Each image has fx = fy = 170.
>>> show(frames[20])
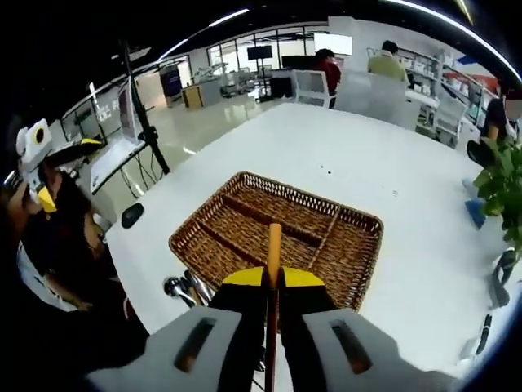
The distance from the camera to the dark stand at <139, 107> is 49.6cm.
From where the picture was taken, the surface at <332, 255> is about 28.9cm away.
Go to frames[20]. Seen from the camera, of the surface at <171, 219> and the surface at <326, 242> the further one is the surface at <171, 219>.
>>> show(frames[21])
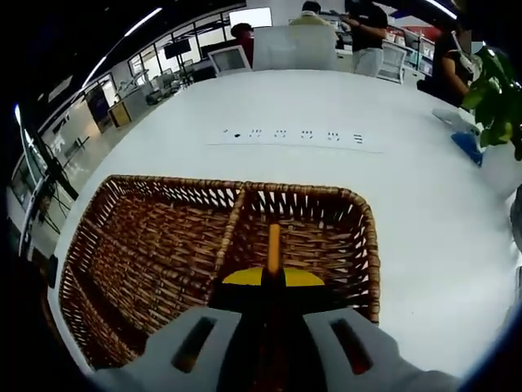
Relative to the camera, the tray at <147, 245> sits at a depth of 15.6cm.
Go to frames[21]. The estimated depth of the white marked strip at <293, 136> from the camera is 26.4cm.
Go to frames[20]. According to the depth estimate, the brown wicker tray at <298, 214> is 37.1cm from the camera.
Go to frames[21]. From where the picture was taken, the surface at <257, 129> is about 29.1cm away.
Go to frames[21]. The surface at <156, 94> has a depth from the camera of 372.4cm.
